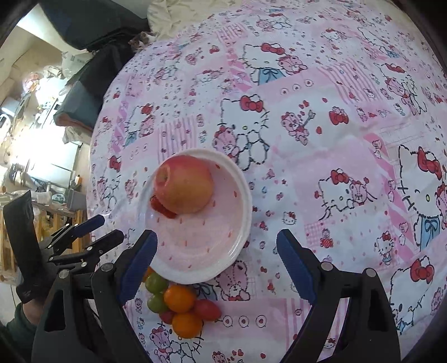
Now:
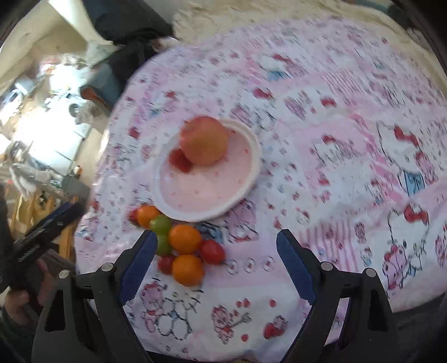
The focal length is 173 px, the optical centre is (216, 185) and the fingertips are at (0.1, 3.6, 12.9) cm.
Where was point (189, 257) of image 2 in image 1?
[186, 316]
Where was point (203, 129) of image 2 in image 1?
[178, 177]
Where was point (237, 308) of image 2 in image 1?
[233, 356]
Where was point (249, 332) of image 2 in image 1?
out of view
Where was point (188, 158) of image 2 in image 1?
[169, 209]
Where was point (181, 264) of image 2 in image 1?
[179, 321]
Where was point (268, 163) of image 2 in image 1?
[261, 212]
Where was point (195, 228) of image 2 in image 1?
[188, 288]
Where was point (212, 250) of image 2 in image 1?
[207, 308]
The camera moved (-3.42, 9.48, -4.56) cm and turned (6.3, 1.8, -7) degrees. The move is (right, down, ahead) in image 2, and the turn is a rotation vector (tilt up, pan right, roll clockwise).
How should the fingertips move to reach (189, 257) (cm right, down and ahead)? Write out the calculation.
Match in image 1: (186, 316)
Lens distortion: too large to triangulate
Depth by eye ≈ 20.0 cm
Right of the camera ≈ -3.3 cm
Down from the camera ≈ 9.0 cm
From the fingertips = (right, down, depth) − fingertips = (-3.3, 9.0, 20.0) − (0.1, 3.6, 12.9) = (-3.4, 5.4, 7.1) cm
Would closing now pinch that exact spot? no
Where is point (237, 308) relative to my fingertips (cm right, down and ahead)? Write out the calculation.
Match in image 1: (233, 356)
Lens distortion: too large to triangulate
Depth by eye ≈ 16.3 cm
Right of the camera ≈ 2.5 cm
Down from the camera ≈ 14.4 cm
From the fingertips = (right, down, depth) − fingertips = (2.5, 14.4, 16.3) − (0.1, 3.6, 12.9) = (2.4, 10.8, 3.4) cm
Would closing now pinch that exact spot? no
